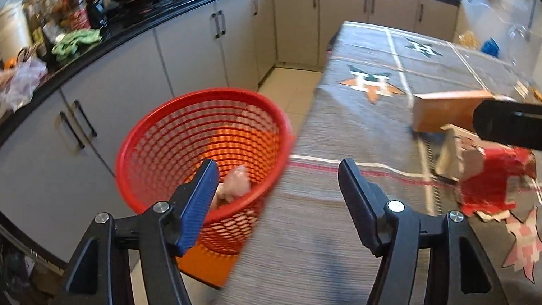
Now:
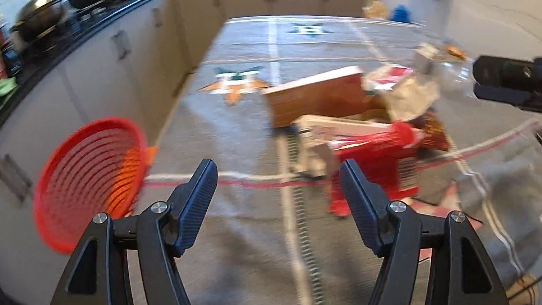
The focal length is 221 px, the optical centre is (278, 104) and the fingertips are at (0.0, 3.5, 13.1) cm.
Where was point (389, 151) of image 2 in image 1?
[511, 165]
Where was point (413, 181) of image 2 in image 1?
[514, 197]
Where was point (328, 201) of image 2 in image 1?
[458, 203]
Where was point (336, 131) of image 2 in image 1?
[473, 143]
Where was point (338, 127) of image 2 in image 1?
[475, 140]
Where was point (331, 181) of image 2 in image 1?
[460, 186]
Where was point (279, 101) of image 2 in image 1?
[430, 108]
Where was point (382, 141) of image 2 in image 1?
[511, 155]
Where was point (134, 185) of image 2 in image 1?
[281, 162]
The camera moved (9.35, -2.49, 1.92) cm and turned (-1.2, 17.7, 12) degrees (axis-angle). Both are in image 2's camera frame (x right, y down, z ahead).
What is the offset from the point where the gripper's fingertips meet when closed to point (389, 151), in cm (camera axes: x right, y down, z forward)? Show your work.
Same point in image 1: (511, 165)
Lens distortion: large, but it mostly cancels out here
Without the rotation = (511, 165) rotated by (1.2, -17.7, -12) degrees = (404, 115)
Parallax in y = 115 − 151 = -36 px
Pixels from centre = 115 − 104 = 11 px
Depth = (focal length × move down − pixels from centre × move ahead) / parallax = (221 × (-2.49) − 11 × 1.92) / (-36) = (-550.29 − 21.12) / (-36) = -571.41 / (-36) = 15.9 cm
Right of the camera ≈ 8.8 cm
Down from the camera ≈ 3.8 cm
From the fingertips = (right, down, depth) − fingertips = (8.8, 3.8, 15.9) − (0.0, 3.5, 13.1) = (8.8, 0.3, 2.8) cm
Would closing now pinch that exact spot? no
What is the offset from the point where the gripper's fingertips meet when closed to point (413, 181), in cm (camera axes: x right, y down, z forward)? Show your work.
Same point in image 1: (514, 197)
Lens distortion: too large to triangulate
Depth ≈ 16.4 cm
Right of the camera ≈ 12.2 cm
Down from the camera ≈ 7.0 cm
From the fingertips = (right, down, depth) − fingertips = (12.2, 7.0, 16.4) − (0.0, 3.5, 13.1) = (12.2, 3.5, 3.3) cm
Would closing now pinch that exact spot? no
